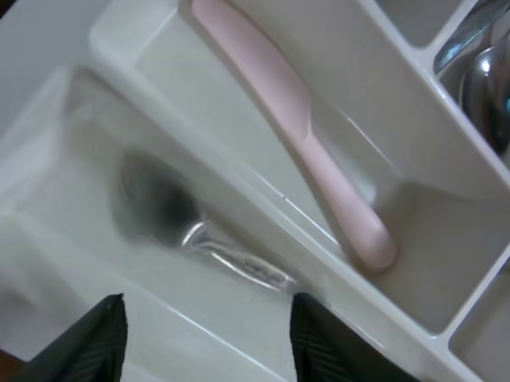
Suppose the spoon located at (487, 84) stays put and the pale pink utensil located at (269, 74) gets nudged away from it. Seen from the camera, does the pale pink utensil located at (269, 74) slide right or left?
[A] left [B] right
[A]
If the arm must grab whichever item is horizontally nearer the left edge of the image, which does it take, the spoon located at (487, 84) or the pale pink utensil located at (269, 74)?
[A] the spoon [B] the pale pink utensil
[B]
